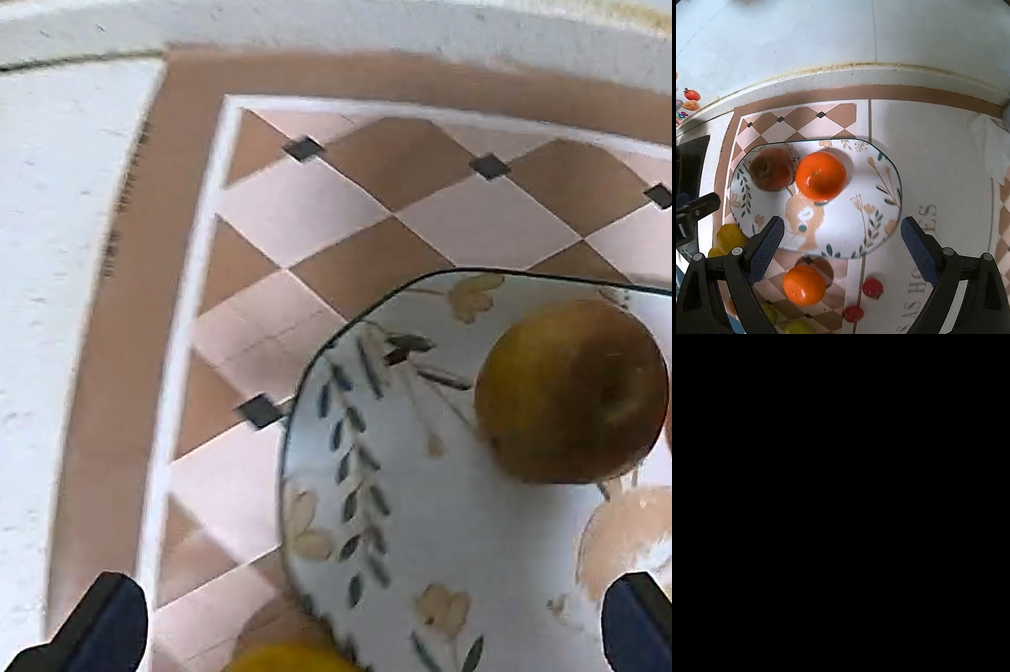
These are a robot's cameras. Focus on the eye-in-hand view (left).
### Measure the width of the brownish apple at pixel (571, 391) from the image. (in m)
0.064

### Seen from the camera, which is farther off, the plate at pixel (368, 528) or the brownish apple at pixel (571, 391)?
plate

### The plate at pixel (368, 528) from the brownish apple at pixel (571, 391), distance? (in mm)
89

